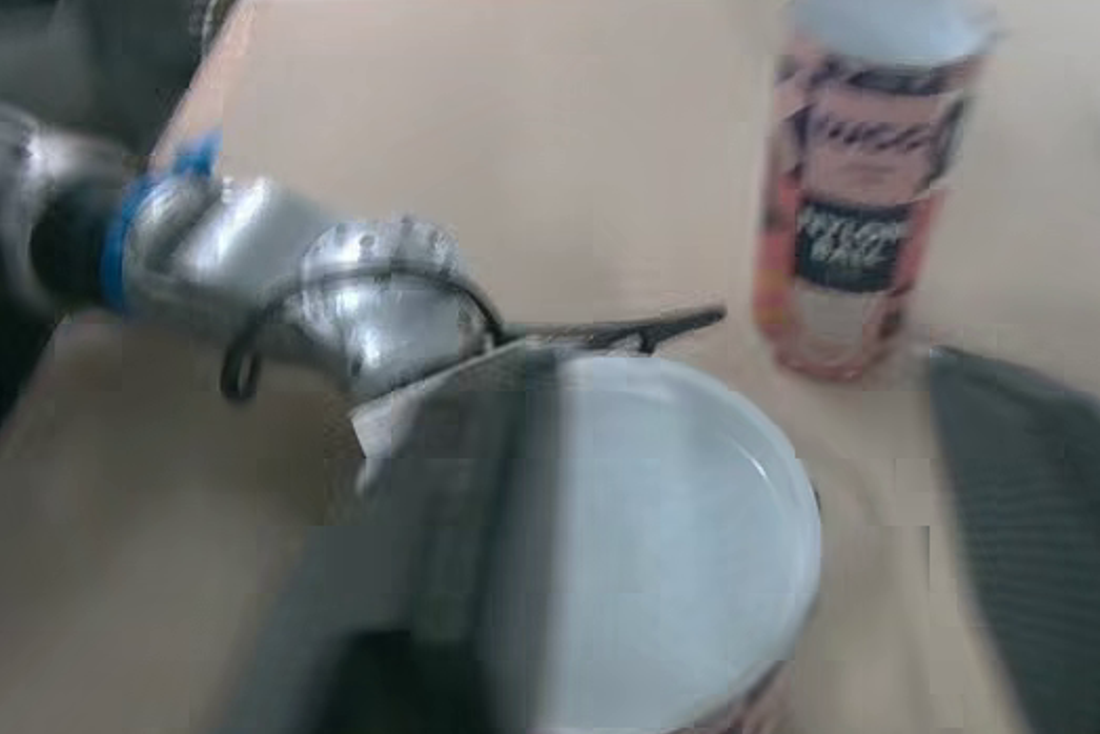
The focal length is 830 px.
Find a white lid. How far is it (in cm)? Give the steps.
Pixel: (686, 558)
Edges: (673, 731), (697, 372)
Size in the image = √((697 - 673)² + (731 - 372)²) = 360 px
Physical size ≈ 6.7 cm
Distance = focal length × physical size / size in the image = 830 × 6.7 / 360 = 15.4 cm
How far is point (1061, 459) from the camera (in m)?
0.07
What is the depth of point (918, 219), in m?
0.31
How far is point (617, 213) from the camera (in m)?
0.44
